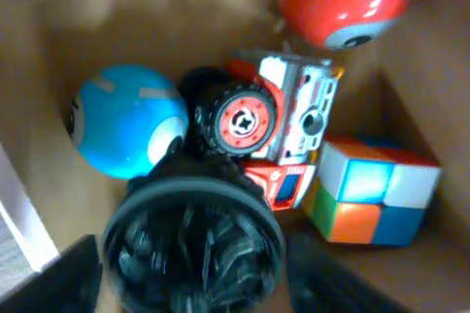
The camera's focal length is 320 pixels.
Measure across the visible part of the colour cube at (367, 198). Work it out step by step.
Actual size ≈ 5.9 cm
Opposite edges: (352, 242), (387, 143)
Apparent size = sqrt((387 - 352)^2 + (242 - 143)^2) = 105 px
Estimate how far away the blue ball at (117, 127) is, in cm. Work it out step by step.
Actual size ≈ 5.3 cm
Opposite edges: (85, 158), (167, 79)
Apparent size = sqrt((167 - 85)^2 + (158 - 79)^2) = 114 px
Depth = focal length * actual size / apparent size = 320 * 5.3 / 114 = 14.9 cm
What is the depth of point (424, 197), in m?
0.159
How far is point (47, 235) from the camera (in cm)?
11.8
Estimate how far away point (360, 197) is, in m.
0.160
